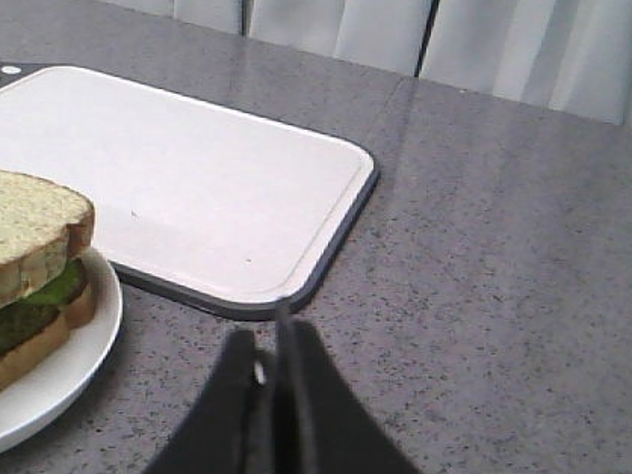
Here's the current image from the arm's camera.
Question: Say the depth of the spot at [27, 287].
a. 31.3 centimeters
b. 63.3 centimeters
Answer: a.

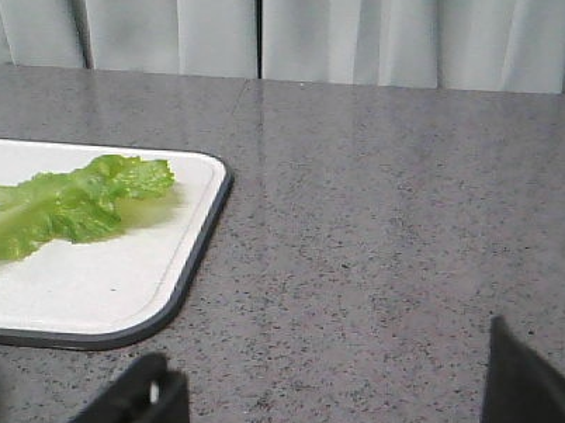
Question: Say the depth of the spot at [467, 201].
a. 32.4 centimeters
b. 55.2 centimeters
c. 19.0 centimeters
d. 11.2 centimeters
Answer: b.

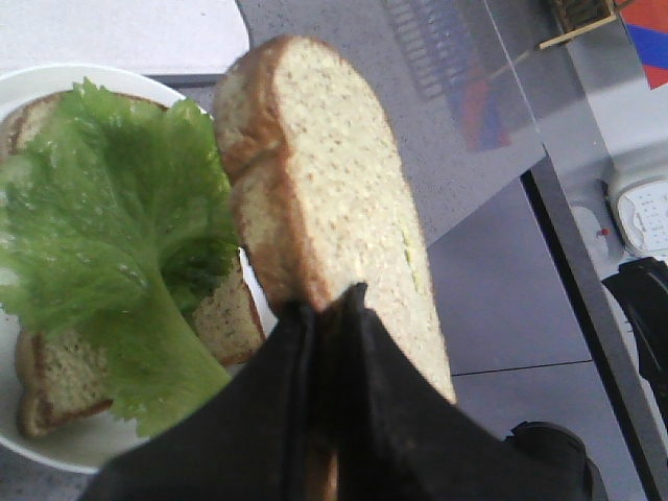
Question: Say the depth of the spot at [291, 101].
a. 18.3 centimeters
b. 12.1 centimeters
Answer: b.

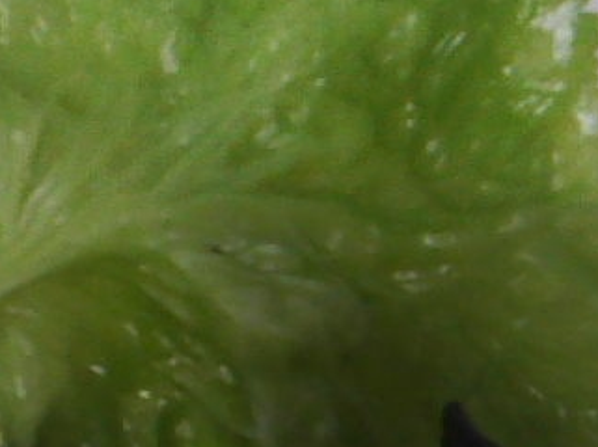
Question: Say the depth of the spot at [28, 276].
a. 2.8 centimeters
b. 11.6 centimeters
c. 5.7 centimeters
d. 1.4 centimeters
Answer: b.

